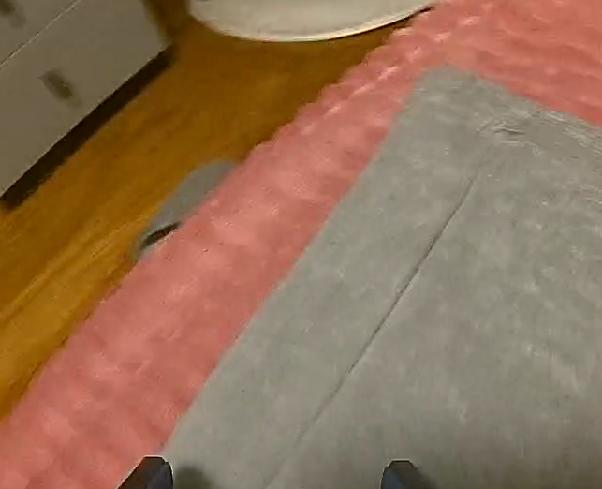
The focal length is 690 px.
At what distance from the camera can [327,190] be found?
261 mm

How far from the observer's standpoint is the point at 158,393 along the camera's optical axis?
0.747 feet

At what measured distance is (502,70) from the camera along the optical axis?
280 mm

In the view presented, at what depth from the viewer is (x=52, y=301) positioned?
100.8 centimetres

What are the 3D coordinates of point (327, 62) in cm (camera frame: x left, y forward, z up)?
(-4.5, 115.1, 30.7)

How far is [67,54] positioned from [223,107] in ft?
0.92

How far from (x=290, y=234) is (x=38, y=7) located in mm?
960

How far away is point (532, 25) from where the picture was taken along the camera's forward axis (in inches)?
11.52

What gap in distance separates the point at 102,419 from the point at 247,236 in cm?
8.4

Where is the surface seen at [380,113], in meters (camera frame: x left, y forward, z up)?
(-0.032, 0.279, 0.053)

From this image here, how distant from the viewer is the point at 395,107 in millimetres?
279

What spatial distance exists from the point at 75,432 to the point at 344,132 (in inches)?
6.02

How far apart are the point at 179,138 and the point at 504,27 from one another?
90.0 cm

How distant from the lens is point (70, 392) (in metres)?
0.24

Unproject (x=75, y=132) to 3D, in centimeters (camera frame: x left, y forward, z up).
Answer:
(41.6, 124.6, 21.4)

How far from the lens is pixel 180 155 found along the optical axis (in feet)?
3.67

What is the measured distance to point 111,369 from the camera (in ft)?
0.78
